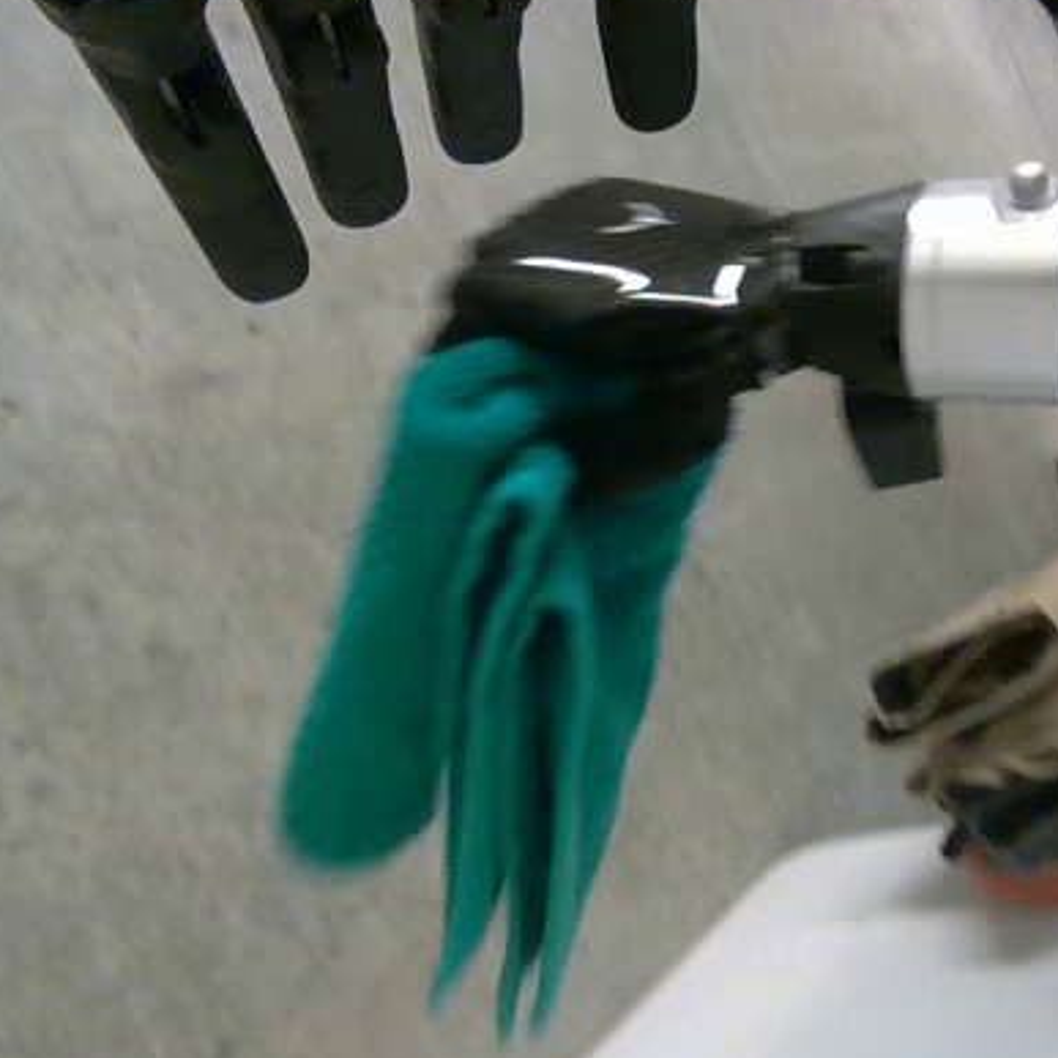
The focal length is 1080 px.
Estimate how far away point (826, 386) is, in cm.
132.7
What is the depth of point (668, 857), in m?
0.920
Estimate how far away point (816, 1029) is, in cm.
68.3
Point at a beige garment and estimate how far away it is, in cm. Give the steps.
Position in the image: (1012, 643)
Edge pixels: (996, 591), (1057, 679)
Size in pixels = sqrt((1057 - 996)^2 + (679 - 591)^2) = 107 px
Actual size: about 6.2 cm
Depth = focal length * actual size / size in pixels = 1080 * 6.2 / 107 = 62.6 cm
